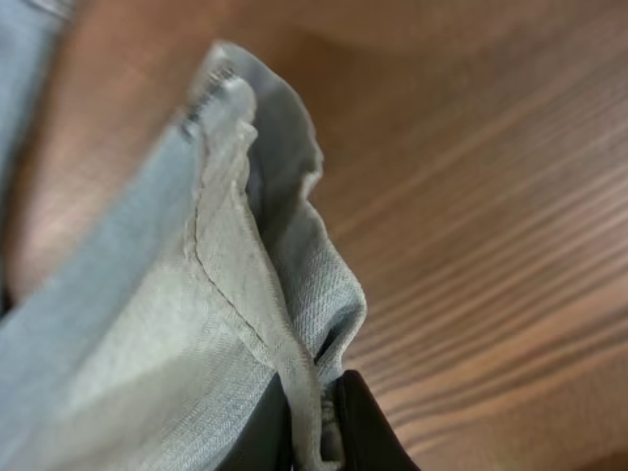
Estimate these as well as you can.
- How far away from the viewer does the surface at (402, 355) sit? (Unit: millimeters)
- 248 millimeters or so.
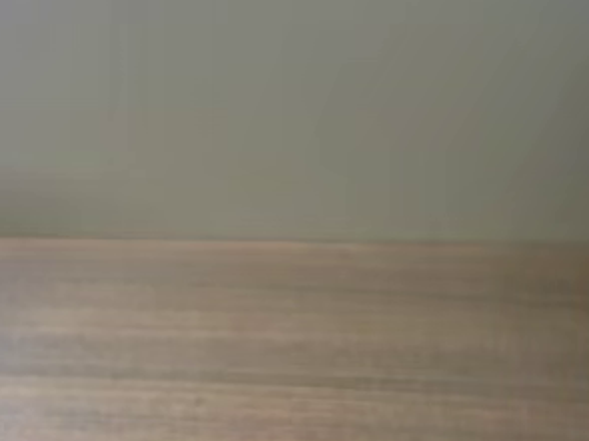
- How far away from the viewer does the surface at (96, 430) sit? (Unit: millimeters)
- 392 millimeters or so.
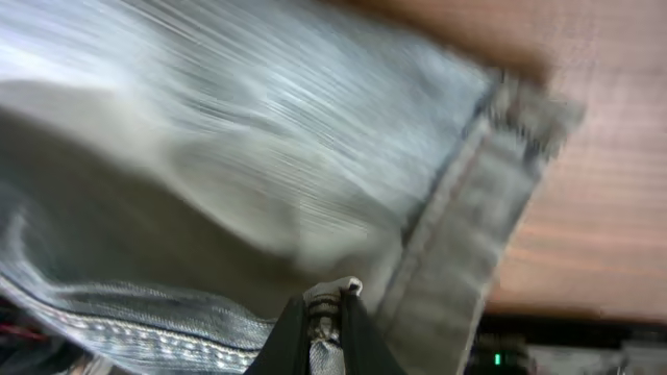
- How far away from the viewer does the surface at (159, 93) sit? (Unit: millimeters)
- 140 millimeters or so.
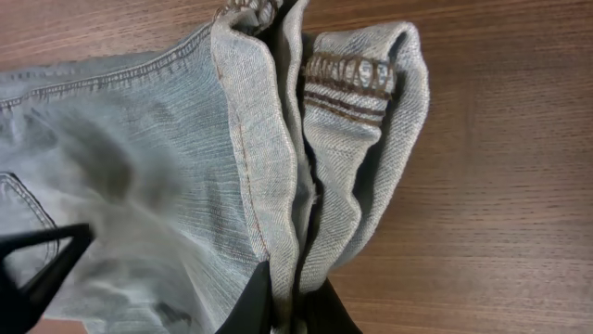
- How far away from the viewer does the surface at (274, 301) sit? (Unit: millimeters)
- 81 millimeters or so.
